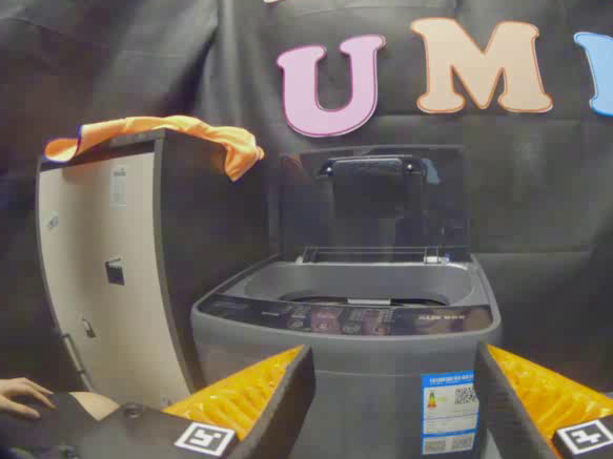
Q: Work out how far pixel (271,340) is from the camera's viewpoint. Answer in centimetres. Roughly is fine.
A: 38 centimetres.
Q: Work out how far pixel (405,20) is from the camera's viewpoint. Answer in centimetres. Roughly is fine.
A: 71 centimetres.
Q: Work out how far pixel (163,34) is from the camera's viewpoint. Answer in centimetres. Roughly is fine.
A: 76 centimetres.
